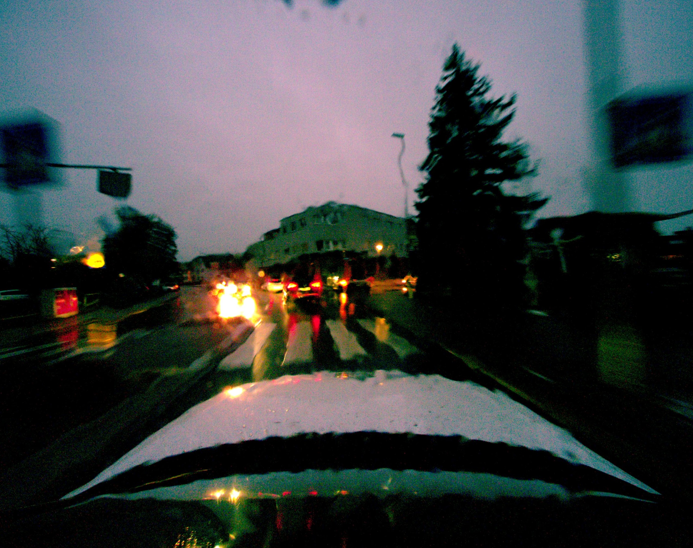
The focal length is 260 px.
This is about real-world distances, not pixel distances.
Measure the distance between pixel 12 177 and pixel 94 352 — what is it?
4198 millimetres

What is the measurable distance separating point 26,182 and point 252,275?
62354 mm

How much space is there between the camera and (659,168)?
2.96 m

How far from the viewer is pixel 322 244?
36.2 metres

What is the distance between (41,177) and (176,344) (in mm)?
3966

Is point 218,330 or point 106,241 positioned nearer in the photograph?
point 218,330

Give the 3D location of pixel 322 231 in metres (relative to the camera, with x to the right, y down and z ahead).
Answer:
(-3.10, -5.53, 34.36)

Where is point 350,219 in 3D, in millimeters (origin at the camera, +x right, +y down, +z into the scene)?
(593, -7246, 35158)

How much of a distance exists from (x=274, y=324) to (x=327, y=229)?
2700 centimetres

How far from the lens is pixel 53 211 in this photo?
3274 mm

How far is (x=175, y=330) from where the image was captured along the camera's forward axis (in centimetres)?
803

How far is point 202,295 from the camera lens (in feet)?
29.0

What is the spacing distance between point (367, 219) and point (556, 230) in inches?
927

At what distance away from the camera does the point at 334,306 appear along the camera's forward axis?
34390mm

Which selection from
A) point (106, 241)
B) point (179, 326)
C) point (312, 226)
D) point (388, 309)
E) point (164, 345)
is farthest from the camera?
point (106, 241)

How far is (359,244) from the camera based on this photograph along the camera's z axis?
3631 centimetres

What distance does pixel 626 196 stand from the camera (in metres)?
3.07

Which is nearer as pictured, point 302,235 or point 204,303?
point 204,303

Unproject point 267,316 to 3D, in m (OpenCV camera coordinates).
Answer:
(-2.87, 1.52, 9.65)

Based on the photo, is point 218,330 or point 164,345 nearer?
point 164,345

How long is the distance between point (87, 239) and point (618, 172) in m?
6.65

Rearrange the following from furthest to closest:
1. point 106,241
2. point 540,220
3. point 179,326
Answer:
point 106,241
point 540,220
point 179,326

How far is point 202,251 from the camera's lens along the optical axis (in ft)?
29.5
